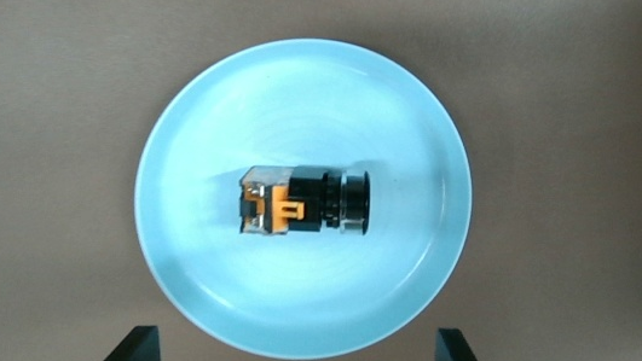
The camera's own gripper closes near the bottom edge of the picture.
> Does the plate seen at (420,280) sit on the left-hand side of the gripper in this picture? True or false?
false
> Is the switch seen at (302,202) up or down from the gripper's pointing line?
up
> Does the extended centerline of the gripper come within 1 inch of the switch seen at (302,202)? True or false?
false
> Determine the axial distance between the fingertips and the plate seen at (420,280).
4.7 inches
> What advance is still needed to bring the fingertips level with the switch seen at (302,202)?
2.9 inches
